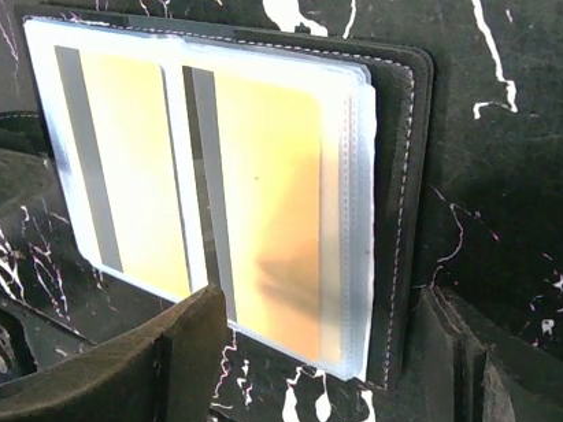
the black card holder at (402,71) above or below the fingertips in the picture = above
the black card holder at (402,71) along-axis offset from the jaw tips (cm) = 2.7
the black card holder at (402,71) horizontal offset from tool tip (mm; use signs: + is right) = 21
